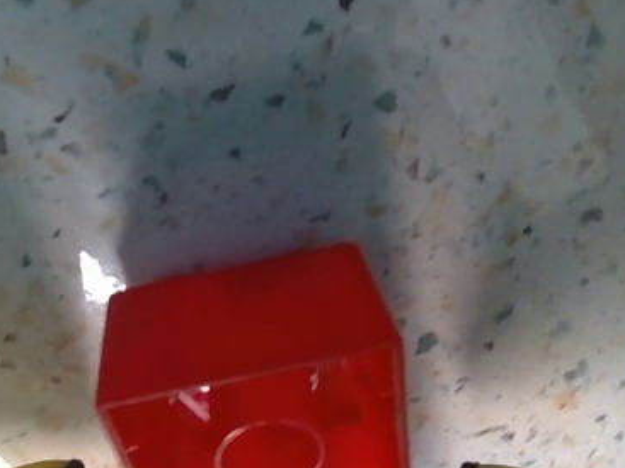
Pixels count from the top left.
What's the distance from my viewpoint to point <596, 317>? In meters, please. 0.103
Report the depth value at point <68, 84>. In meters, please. 0.071
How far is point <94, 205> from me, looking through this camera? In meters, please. 0.078
